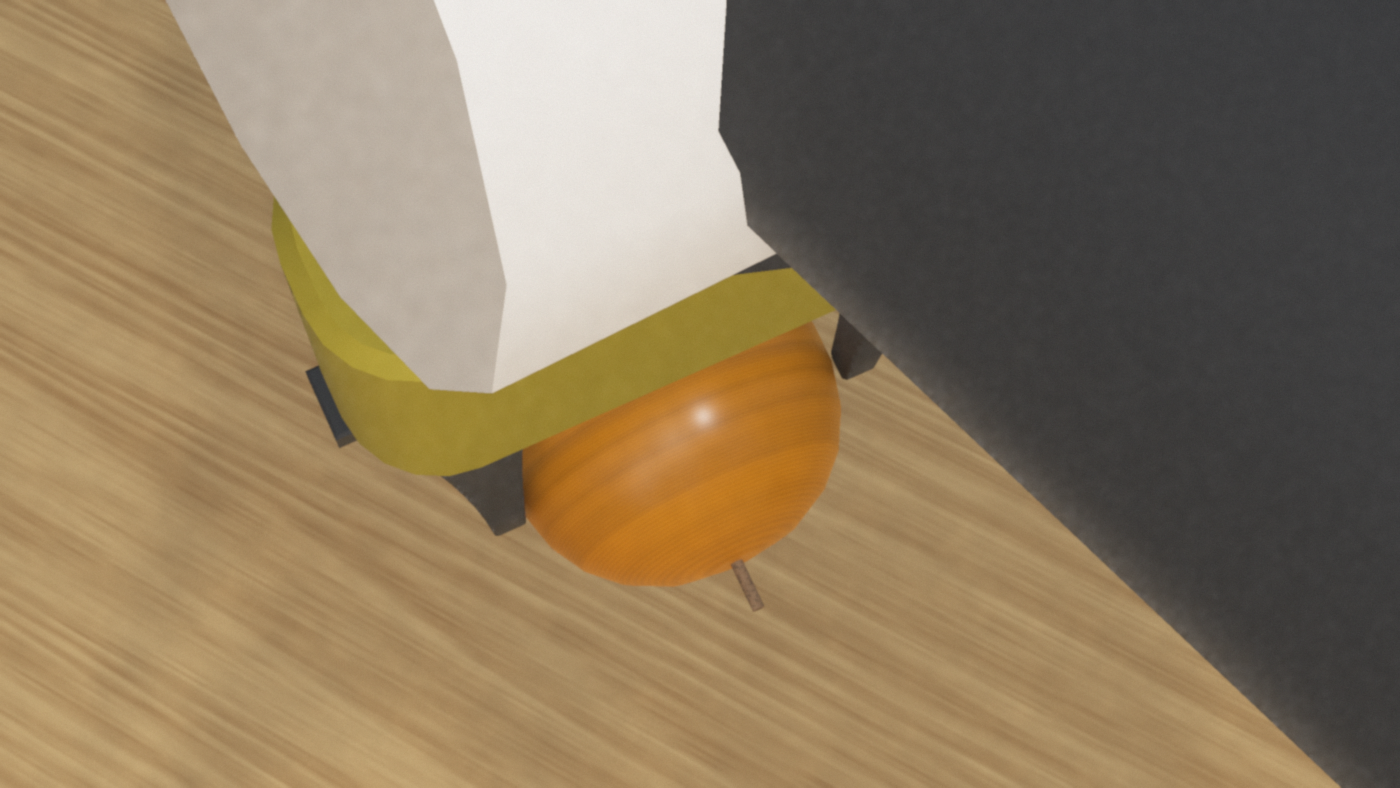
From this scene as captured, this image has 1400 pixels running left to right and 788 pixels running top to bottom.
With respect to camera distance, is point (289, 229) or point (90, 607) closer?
point (289, 229)

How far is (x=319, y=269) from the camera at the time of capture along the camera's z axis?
1.188ft

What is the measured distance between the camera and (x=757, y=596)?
0.544 metres

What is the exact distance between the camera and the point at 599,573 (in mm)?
545

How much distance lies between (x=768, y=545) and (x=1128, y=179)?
0.366m

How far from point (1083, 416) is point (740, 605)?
519 millimetres

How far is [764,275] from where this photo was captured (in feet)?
1.262

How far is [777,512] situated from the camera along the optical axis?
1.756 feet

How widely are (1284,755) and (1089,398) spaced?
0.515 metres

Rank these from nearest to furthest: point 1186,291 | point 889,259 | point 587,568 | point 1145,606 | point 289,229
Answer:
point 1186,291 → point 889,259 → point 289,229 → point 587,568 → point 1145,606

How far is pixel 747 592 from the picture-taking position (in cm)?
54.4

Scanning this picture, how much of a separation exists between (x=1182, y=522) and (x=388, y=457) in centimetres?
23.1

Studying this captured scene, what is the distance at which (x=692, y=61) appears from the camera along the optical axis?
0.705ft

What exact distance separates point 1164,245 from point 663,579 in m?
0.363

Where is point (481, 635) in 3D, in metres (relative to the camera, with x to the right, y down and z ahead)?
(-0.055, 0.061, 0.707)

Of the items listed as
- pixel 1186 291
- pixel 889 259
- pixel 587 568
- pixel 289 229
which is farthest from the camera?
pixel 587 568

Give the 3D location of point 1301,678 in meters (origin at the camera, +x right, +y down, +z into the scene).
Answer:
(0.040, 0.019, 0.187)

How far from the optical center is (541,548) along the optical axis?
72.1cm

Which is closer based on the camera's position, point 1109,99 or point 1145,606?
point 1109,99

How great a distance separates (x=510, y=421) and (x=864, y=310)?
0.180 meters

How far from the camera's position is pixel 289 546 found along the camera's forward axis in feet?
2.366

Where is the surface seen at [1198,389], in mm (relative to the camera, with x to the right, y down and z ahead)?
(33, 0, 184)
